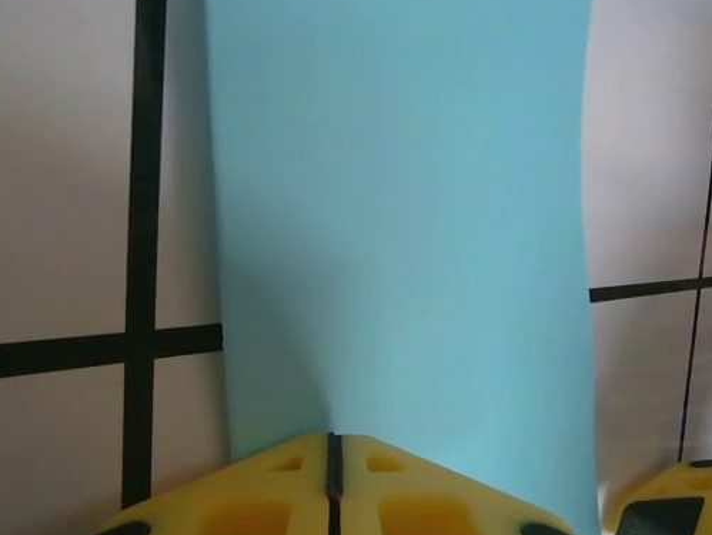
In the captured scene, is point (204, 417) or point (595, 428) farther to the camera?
point (595, 428)

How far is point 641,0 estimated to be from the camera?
0.152 meters

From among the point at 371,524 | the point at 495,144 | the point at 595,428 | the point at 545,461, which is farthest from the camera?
the point at 595,428

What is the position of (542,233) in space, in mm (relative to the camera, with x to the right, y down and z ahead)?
(43, -8, 132)

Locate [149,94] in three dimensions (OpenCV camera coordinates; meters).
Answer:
(-0.026, -0.022, 0.069)

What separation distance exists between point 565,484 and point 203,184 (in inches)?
5.04

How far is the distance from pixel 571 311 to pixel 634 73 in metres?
0.068

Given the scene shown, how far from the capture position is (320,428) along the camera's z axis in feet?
0.309

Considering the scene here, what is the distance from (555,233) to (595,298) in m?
0.030

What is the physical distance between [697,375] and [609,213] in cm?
10.0

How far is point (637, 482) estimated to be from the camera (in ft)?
0.619

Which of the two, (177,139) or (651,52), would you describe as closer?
(177,139)

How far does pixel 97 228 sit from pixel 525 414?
0.106 m

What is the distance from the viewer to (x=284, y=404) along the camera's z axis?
0.089 meters

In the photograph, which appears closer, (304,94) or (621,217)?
(304,94)

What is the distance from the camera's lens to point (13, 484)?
0.064m

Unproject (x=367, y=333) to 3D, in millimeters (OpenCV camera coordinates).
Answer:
(2, 11, 99)

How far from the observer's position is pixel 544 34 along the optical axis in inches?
4.88

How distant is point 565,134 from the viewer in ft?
0.439

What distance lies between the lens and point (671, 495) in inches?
6.64

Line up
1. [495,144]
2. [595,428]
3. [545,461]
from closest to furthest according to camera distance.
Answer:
[495,144] < [545,461] < [595,428]

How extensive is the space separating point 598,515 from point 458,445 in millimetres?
78

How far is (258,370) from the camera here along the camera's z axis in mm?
85
